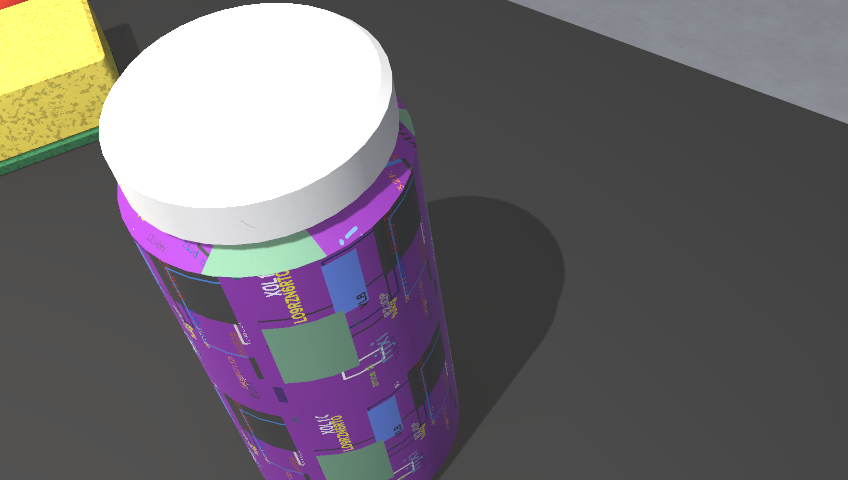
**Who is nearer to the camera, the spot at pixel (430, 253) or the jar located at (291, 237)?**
Looks like the jar located at (291, 237).

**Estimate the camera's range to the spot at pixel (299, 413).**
0.231 meters.

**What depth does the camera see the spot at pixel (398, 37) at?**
That's 0.427 meters.

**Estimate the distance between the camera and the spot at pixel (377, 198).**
Roughly 0.195 meters from the viewpoint.

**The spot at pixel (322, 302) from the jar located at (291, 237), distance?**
Somewhere around 0.018 meters.

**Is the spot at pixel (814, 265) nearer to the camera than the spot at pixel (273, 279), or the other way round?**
The spot at pixel (273, 279) is the nearer one.

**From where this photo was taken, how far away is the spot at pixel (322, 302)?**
Depth: 0.199 meters.

